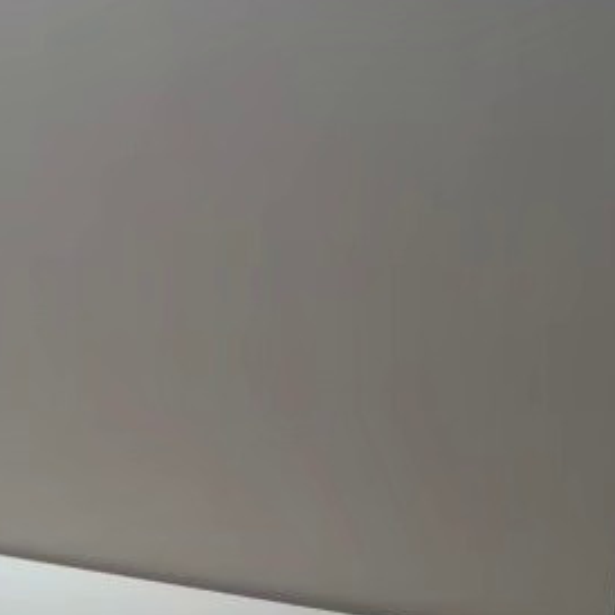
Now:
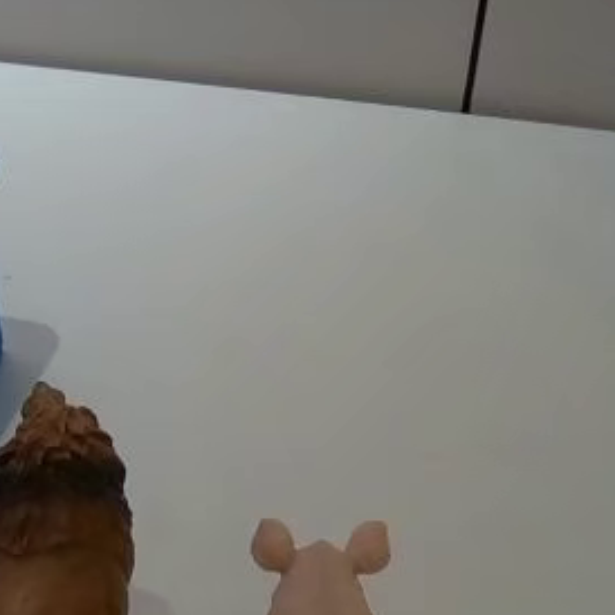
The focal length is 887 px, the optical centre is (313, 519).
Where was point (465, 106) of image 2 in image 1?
out of view
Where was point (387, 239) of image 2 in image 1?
out of view
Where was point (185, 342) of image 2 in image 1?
out of view
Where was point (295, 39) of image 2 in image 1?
[463, 589]
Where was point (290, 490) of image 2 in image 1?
out of view
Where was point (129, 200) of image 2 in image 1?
out of view
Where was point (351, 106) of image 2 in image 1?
out of view
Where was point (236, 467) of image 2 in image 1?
out of view
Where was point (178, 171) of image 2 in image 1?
out of view
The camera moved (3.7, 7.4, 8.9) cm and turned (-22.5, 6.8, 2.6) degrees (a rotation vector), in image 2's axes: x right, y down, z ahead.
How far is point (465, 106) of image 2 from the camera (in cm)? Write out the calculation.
Same point in image 1: out of view, so can't triangulate
Estimated depth ≈ 48.9 cm
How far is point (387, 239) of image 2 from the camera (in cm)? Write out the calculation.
Same point in image 1: out of view, so can't triangulate
Estimated depth ≈ 38.1 cm
